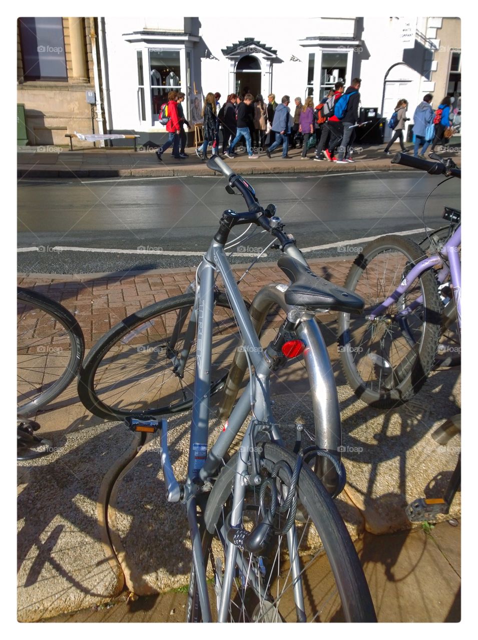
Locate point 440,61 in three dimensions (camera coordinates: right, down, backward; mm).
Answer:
(8826, -11334, -20688)

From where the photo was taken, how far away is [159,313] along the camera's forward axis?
8.70 feet

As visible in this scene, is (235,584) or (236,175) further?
(236,175)

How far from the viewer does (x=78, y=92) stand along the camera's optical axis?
19.1 m

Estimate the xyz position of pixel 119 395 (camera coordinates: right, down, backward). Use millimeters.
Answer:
(-778, 493, -3074)

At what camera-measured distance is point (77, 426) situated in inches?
112

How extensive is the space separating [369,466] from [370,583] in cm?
66

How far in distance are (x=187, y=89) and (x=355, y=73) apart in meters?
7.16

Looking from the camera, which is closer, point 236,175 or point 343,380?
point 236,175

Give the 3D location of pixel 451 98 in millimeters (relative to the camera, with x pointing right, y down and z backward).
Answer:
(2425, -2531, -5391)

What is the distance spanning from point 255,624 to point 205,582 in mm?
360

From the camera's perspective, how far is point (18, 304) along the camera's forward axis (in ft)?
8.86

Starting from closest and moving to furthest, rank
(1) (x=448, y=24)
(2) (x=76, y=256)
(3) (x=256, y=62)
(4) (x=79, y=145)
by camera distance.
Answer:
1. (1) (x=448, y=24)
2. (2) (x=76, y=256)
3. (3) (x=256, y=62)
4. (4) (x=79, y=145)

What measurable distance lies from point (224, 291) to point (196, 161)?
42.4 ft

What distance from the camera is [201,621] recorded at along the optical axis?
1623 mm

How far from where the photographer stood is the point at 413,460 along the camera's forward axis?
102 inches

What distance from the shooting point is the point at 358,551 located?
2.13 metres

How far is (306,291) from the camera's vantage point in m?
1.45

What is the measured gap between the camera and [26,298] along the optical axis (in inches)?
108

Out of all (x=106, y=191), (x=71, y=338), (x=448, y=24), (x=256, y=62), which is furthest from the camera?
(x=256, y=62)

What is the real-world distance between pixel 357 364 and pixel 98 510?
1.89 meters

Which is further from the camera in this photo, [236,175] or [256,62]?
[256,62]

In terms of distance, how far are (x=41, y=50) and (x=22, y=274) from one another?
2.75m
